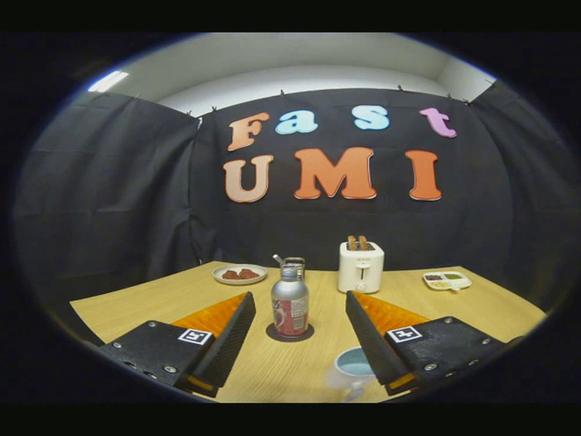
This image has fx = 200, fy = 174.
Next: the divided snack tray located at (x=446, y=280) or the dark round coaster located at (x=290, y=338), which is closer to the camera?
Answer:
The dark round coaster, it seems.
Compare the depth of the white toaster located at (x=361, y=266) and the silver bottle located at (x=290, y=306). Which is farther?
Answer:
the white toaster
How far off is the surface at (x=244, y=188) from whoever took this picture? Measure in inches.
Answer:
44.5 inches.
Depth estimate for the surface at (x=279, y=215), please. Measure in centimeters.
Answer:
I'd say 105.1 centimeters.
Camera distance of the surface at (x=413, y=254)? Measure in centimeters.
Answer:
77.7 centimeters from the camera.
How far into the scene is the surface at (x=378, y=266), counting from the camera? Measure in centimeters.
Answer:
Looks like 50.4 centimeters.
